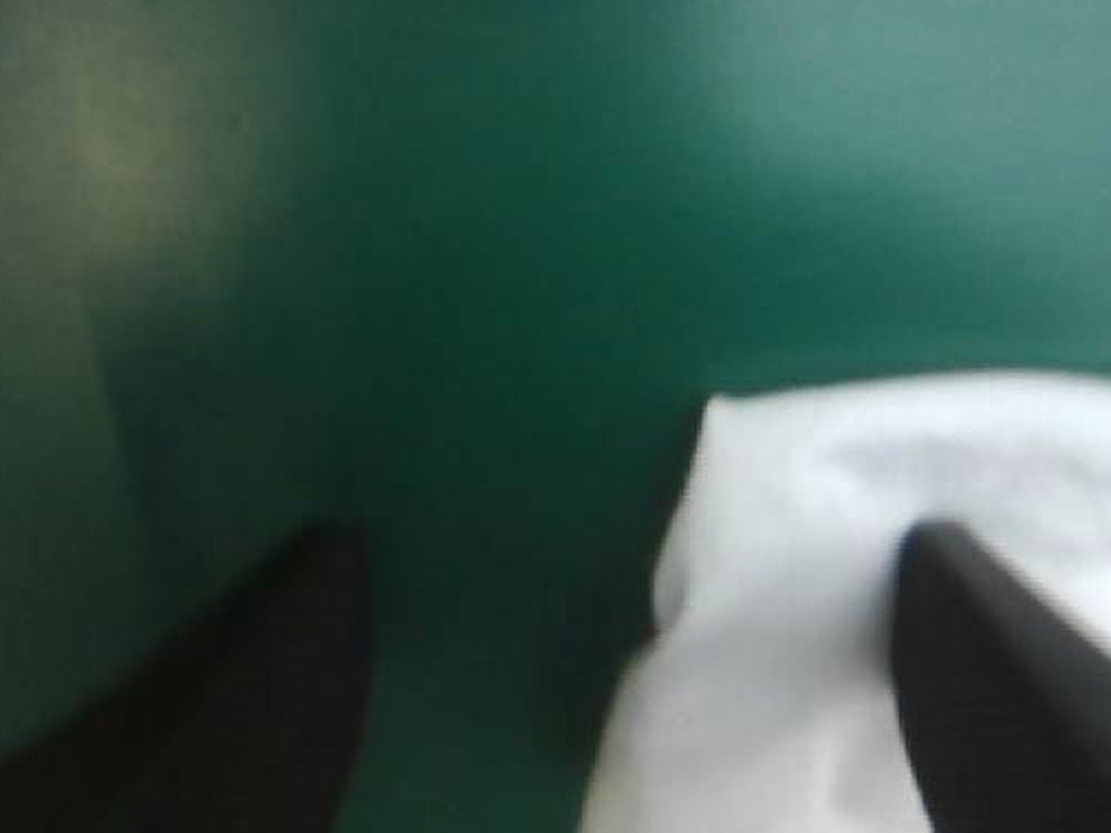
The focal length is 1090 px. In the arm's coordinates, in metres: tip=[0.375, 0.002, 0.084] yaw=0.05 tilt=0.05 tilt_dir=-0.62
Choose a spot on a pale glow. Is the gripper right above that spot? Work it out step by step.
Pale glow: at (98, 111)
Spot straight below the gripper: (638, 563)
Gap right in the image ~ -0.050 m
Gap up in the image ~ 0.055 m
Image right, in the arm's axes = (cos(yaw), sin(yaw)) = (cos(0.05), sin(0.05)) = (0.999, 0.050)
Image up, in the arm's axes = (-sin(yaw), cos(yaw)) = (-0.050, 0.999)
Move = gap right * image right + gap up * image up = -0.050 * (0.999, 0.050) + 0.055 * (-0.050, 0.999) = (-0.053, 0.052) m
Target = tip + move = (0.375, 0.002) + (-0.053, 0.052) = (0.322, 0.054) m
Length of the move = sqrt((-0.053)**2 + 0.052**2) = 0.074 m
Lined up (within 0.02 m)? 0.074 >= 0.02, so no
